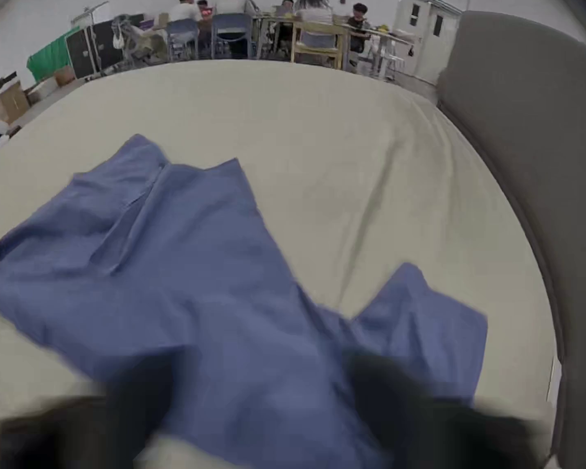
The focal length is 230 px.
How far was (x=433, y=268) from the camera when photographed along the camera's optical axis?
269mm

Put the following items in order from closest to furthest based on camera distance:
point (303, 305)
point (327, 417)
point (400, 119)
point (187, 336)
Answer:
point (327, 417) < point (187, 336) < point (303, 305) < point (400, 119)

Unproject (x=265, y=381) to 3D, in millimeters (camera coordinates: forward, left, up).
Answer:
(159, 19, -115)

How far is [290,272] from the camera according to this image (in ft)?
0.775

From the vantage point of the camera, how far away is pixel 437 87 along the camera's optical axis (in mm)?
4076

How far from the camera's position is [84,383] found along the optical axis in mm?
125

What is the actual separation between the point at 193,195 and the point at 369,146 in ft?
1.115

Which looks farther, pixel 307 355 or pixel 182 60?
pixel 182 60

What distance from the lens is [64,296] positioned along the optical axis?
17.0 centimetres

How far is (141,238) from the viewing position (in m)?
0.237

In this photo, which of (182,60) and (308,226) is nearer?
(308,226)

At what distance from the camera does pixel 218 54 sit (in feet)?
7.801

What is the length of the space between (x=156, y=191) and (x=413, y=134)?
1.919 ft

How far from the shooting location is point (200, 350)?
168mm

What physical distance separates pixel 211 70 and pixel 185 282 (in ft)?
3.001

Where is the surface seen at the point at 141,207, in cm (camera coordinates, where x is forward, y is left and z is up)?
(25.8, 19.4, 3.9)

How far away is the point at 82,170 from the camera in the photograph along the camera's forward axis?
314 millimetres

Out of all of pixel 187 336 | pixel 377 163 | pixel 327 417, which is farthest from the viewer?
pixel 377 163

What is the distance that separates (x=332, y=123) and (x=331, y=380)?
1.557 feet

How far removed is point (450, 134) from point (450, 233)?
1.643 ft

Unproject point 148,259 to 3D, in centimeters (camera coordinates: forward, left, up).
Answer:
(22.4, 15.9, -2.6)

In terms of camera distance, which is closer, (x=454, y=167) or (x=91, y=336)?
(x=91, y=336)

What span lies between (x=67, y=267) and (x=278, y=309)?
0.268 metres
